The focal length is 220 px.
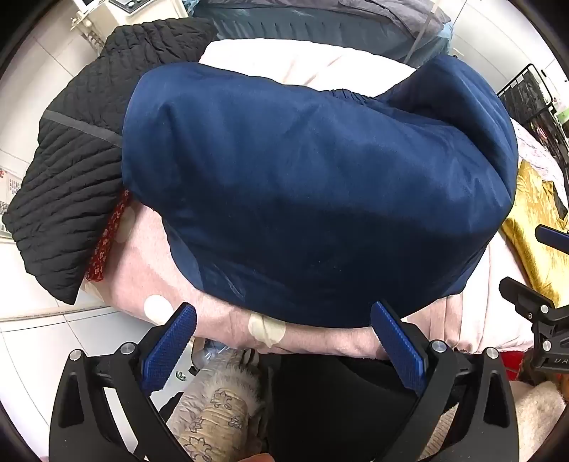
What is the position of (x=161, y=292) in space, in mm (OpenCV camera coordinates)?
(-195, 88, 306)

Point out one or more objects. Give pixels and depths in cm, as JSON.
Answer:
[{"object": "pink quilt", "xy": [149, 256], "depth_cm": 29.6}]

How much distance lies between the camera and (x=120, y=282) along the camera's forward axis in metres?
0.302

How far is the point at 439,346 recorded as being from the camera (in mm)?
62

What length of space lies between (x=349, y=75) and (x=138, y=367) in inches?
22.58

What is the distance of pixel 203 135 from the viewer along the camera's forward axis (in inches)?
4.13

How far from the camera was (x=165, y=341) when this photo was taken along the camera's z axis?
7.4 centimetres

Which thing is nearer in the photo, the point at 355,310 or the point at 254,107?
the point at 254,107

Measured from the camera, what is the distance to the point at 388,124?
0.329ft

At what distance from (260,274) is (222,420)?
0.327 m

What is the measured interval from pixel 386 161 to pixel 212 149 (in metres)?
0.092

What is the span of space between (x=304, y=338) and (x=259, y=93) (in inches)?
13.15

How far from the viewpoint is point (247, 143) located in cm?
10.5

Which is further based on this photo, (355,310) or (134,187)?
(355,310)

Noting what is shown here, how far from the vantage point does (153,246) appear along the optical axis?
11.68 inches

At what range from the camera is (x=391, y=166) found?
9.9 centimetres

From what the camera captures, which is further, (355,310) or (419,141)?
(355,310)

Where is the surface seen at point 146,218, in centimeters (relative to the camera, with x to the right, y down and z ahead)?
(-21.7, -3.1, 29.9)
